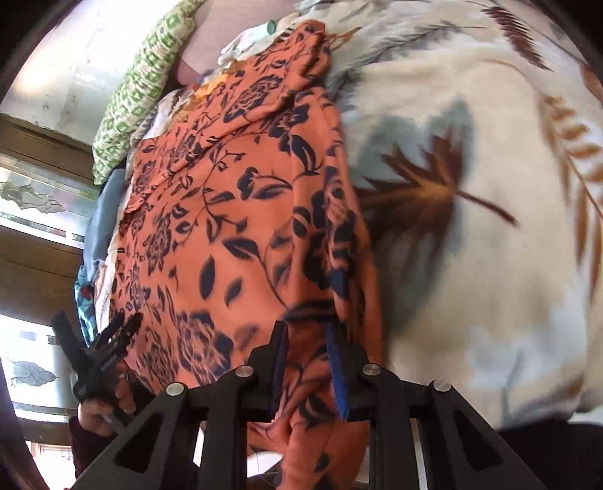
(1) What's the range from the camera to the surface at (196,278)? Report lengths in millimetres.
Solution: 174 millimetres
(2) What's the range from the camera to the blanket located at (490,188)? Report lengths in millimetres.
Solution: 85 millimetres
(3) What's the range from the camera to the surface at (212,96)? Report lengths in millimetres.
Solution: 281 millimetres
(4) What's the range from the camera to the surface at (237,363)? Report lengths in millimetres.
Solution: 141 millimetres
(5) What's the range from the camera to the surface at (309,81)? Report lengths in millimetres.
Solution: 147 millimetres
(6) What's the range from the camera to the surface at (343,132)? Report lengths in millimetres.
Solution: 146 millimetres
